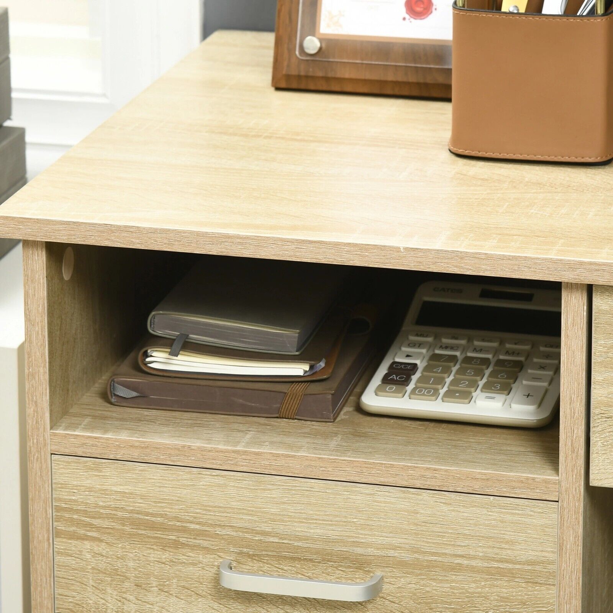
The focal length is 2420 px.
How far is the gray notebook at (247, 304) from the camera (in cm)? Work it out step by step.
Endpoints: (147, 325), (347, 268)
Actual size ≈ 13.2 cm
Apparent size = √((347 - 147)² + (325 - 268)²) = 208 px
Depth = focal length · actual size / apparent size = 2420 · 13.2 / 208 = 153.6 cm
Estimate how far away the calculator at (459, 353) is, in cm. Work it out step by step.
Endpoints: (362, 393), (560, 393)
Actual size ≈ 12.5 cm
Apparent size = 560 - 362 = 198 px
Depth = focal length · actual size / apparent size = 2420 · 12.5 / 198 = 152.8 cm
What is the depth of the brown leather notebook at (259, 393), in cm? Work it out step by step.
Endpoints: (107, 396), (371, 360)
Actual size ≈ 16.4 cm
Apparent size = √((371 - 107)² + (396 - 360)²) = 266 px
Depth = focal length · actual size / apparent size = 2420 · 16.4 / 266 = 149.2 cm
